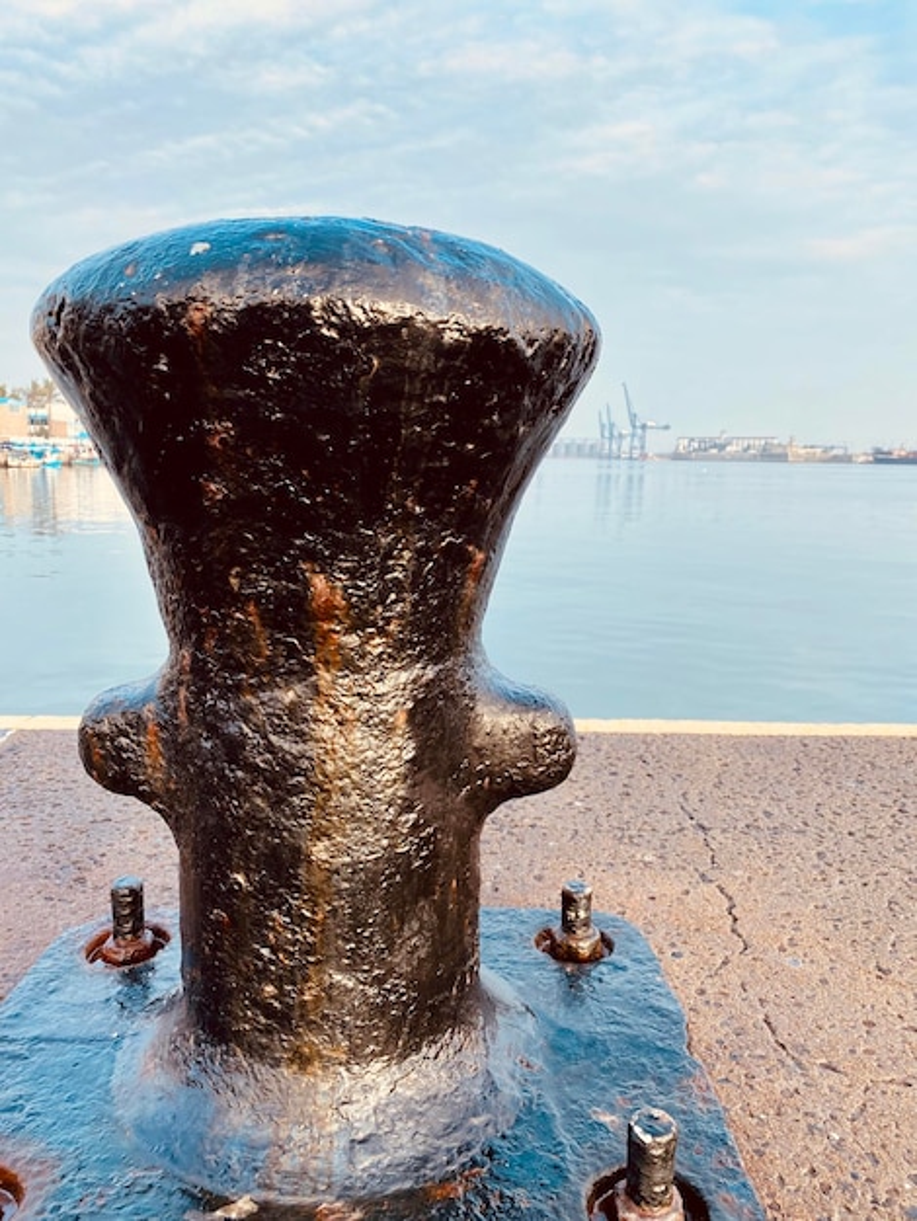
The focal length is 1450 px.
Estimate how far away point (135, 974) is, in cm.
113.1
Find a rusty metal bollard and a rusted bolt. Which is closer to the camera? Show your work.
Rusty metal bollard: at (322, 664), depth ≈ 91.4 cm
Rusted bolt: at (127, 929), depth ≈ 117.6 cm
Comparison: 91.4 < 117.6
Answer: rusty metal bollard
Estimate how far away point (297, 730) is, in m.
0.924
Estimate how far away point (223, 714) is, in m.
0.934
